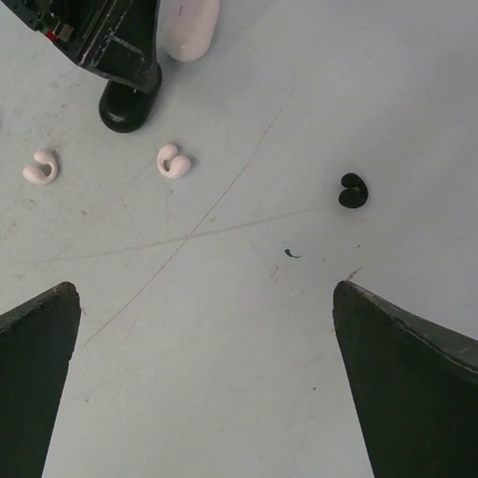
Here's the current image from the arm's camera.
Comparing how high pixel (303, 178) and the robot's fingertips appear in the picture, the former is higher.
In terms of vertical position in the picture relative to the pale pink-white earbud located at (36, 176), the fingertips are further down.
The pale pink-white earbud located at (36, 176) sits 9.1 in from the gripper's fingertips.
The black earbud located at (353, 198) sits 8.2 in from the gripper's fingertips.
